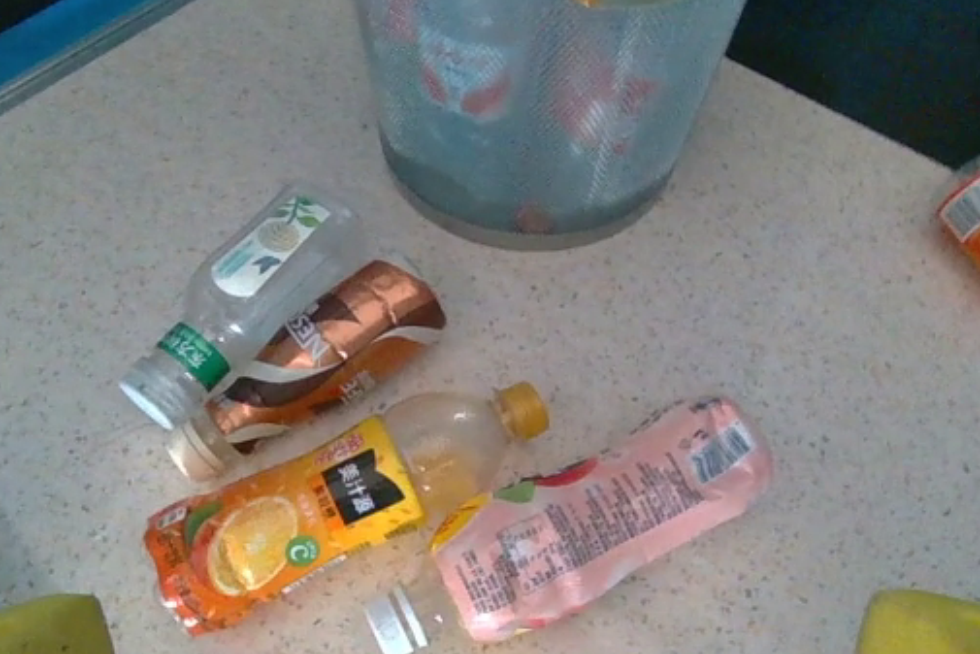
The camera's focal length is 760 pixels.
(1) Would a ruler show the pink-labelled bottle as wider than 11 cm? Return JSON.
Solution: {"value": false}
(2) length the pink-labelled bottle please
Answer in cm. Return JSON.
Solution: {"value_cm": 21}
